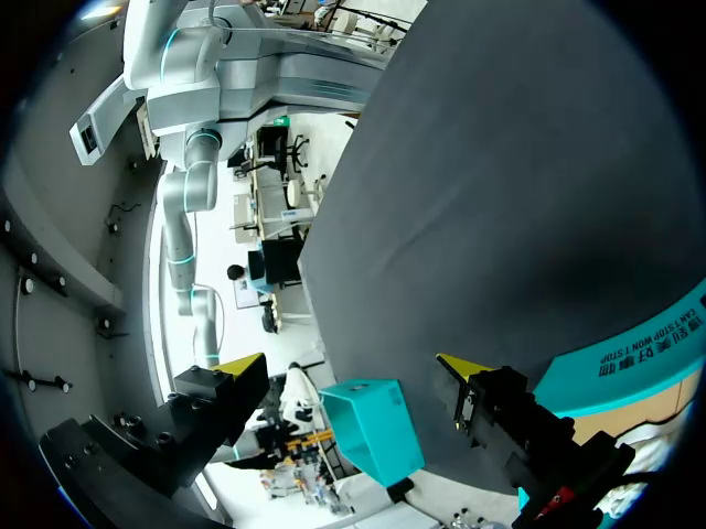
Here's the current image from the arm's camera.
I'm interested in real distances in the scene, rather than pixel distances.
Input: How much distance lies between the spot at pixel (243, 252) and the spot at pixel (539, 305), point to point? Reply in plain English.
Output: Approximately 3.74 metres.
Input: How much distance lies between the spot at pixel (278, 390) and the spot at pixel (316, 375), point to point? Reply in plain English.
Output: Approximately 0.78 metres.
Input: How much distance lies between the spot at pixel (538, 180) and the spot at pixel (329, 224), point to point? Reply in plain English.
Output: Approximately 0.69 metres.
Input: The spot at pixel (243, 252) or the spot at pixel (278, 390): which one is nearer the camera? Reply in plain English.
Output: the spot at pixel (278, 390)
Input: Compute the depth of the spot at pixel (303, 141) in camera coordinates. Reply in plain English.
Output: About 3.10 metres from the camera.
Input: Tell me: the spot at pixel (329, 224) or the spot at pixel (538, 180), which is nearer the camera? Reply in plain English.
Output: The spot at pixel (538, 180) is in front.
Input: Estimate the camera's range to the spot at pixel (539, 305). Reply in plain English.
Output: Roughly 0.23 metres from the viewpoint.
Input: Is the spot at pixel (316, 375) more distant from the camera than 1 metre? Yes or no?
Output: Yes.
